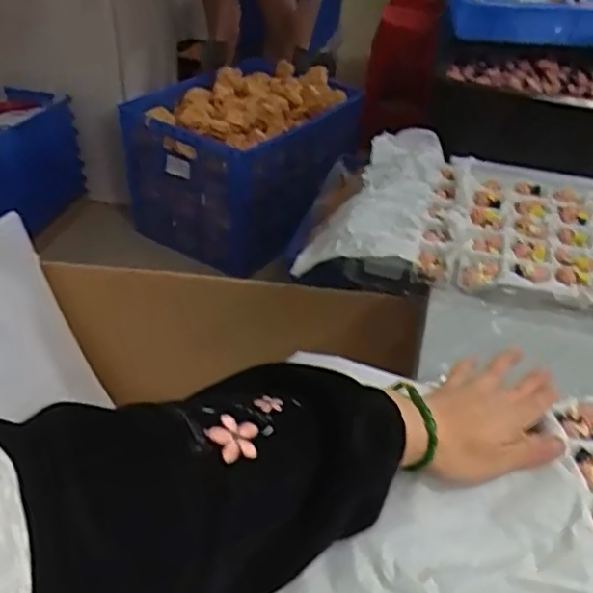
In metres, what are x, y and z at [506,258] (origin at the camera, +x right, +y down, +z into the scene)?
(0.213, -0.038, 0.648)

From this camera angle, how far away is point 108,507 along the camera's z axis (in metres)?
0.301

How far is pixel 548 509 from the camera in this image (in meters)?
0.393

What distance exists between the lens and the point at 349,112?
82.90 inches

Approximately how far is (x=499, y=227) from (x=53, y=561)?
562 millimetres

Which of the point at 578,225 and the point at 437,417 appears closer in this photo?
the point at 437,417

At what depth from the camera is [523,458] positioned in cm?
41.8

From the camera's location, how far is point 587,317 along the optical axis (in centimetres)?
59.9

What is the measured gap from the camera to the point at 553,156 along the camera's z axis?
0.848m

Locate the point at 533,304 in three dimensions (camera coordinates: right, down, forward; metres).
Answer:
(0.228, 0.007, 0.611)

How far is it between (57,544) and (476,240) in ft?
1.717

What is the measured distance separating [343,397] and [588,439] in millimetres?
211

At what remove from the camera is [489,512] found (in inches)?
15.63

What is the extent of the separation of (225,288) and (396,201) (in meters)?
0.211

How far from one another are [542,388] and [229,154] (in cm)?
157.1

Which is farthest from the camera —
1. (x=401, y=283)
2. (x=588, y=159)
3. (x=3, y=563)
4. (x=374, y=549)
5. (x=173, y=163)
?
(x=173, y=163)

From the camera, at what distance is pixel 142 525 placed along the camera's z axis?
30.7 centimetres

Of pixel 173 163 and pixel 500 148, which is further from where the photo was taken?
pixel 173 163

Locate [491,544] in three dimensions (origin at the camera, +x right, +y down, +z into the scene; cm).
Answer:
(11.7, 14.9, 37.7)

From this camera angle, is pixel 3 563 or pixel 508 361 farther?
pixel 508 361

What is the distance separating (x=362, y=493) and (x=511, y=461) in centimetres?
12.4

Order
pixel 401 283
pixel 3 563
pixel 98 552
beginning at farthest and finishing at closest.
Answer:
pixel 401 283 → pixel 98 552 → pixel 3 563

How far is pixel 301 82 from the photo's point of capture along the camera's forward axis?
2.245m
